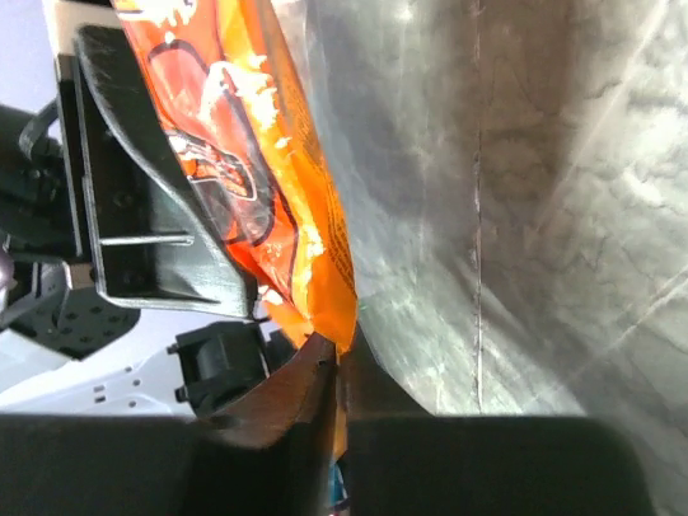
Query: How far is the surface at (478, 380) located from the surface at (60, 346), in centimetres?
Result: 25.8 centimeters
Query: Judge whether the surface at (46, 102) lies more than 20 centimeters away from the camera. (Y/N)
Result: Y
Query: depth from camera for the surface at (628, 168)
Give it in centimetres.
Result: 7.9 centimeters
Query: Relative to the camera, is the surface at (617, 89) nearer than the surface at (181, 188)? (Y/N)
Result: Y
Query: What's the depth to the surface at (60, 346), in centimetres?
Result: 30.8 centimeters
Query: How far is the surface at (478, 380) from me, looking through this camera, in centimetres?
Result: 17.8 centimeters
Query: the depth at the surface at (275, 352), in centimetres?
Result: 45.3 centimeters
Query: Report the point-to-point distance between the surface at (628, 168) and the surface at (46, 102). Give it in centimetres.
Result: 62.6 centimeters
